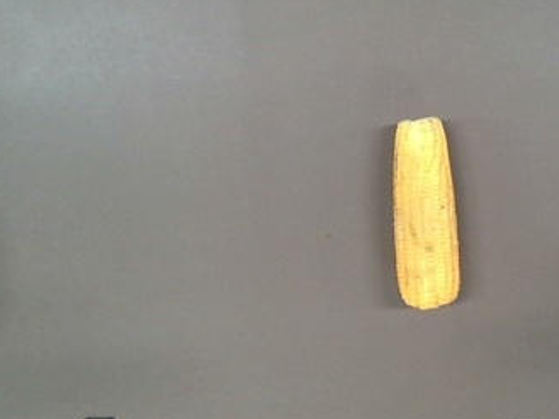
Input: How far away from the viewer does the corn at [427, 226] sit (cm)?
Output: Approx. 51.9 centimetres
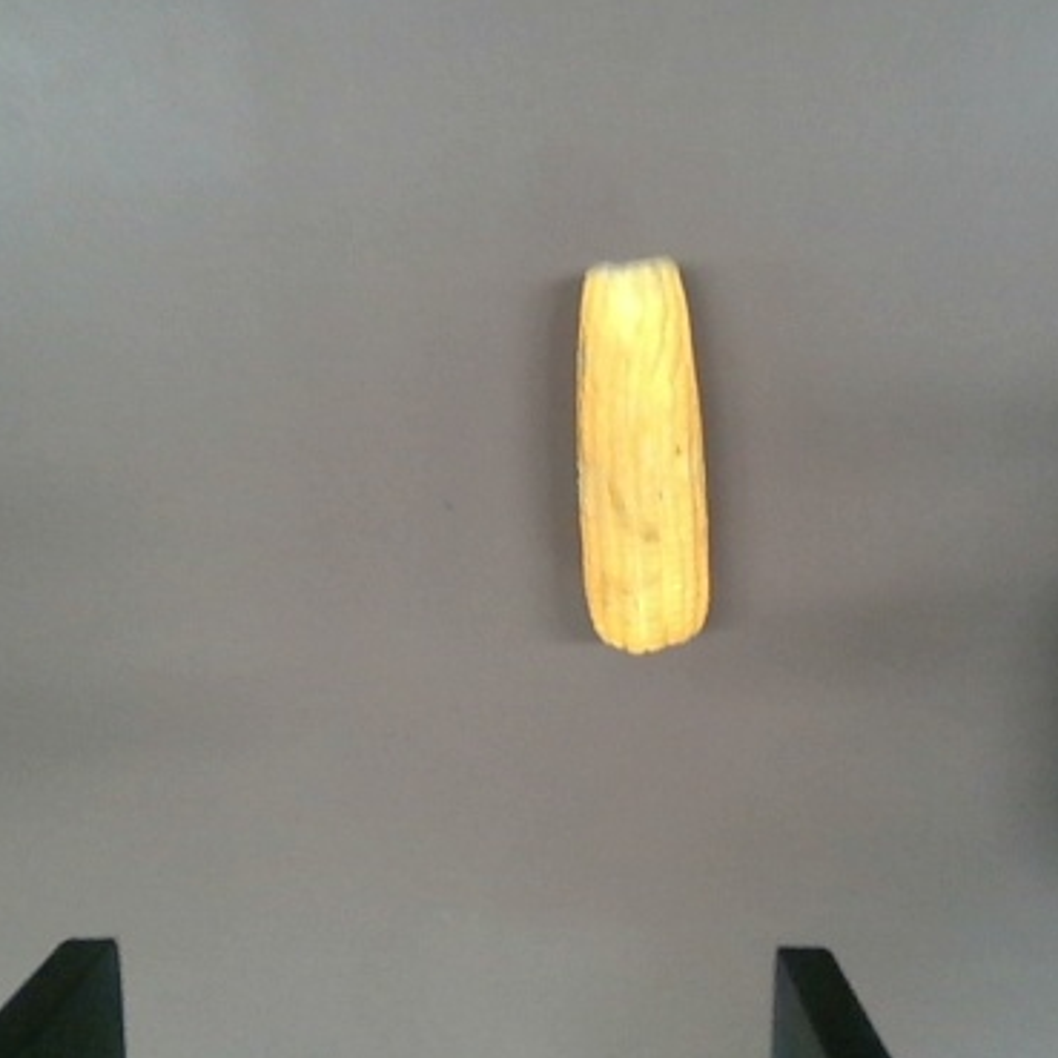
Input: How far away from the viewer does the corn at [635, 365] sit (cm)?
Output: Approx. 41.4 centimetres
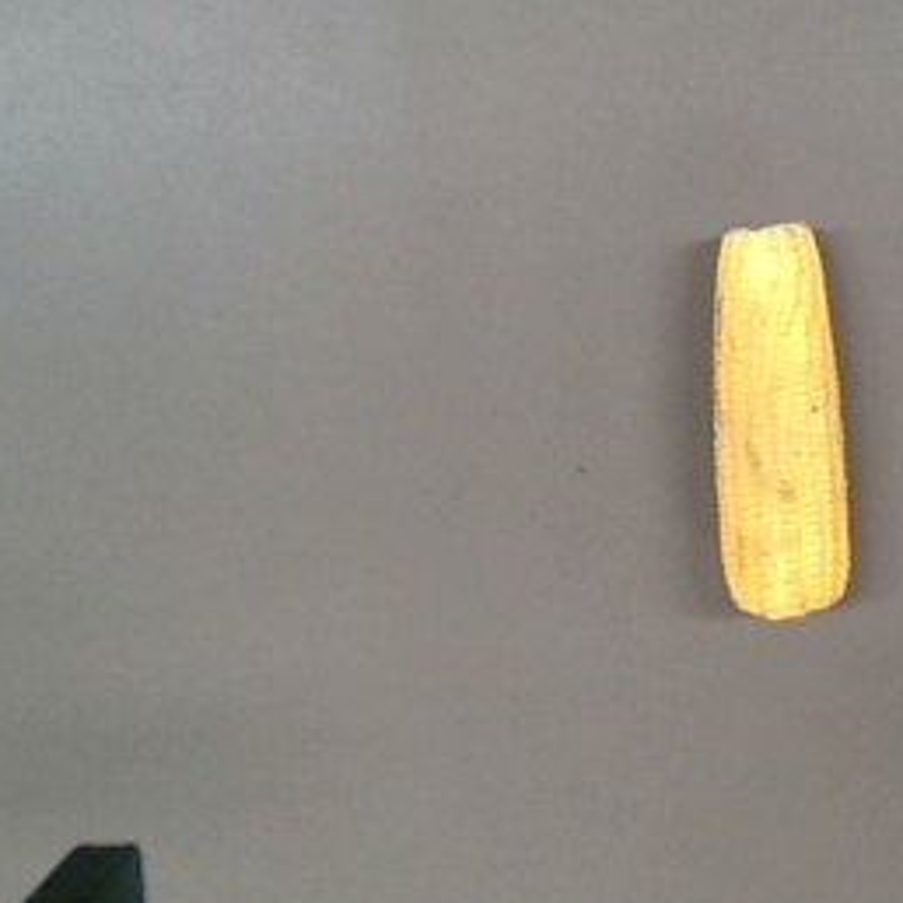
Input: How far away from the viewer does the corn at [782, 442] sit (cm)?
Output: Approx. 51.9 centimetres
